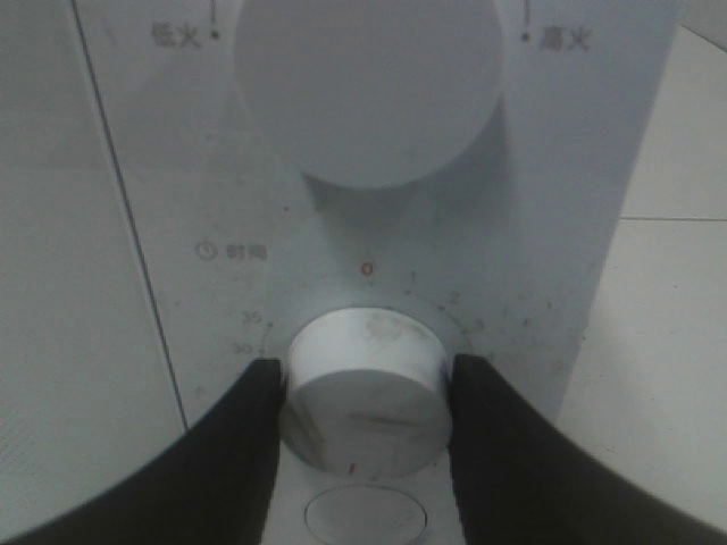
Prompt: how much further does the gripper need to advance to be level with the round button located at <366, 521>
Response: Looks like 1.0 inches.

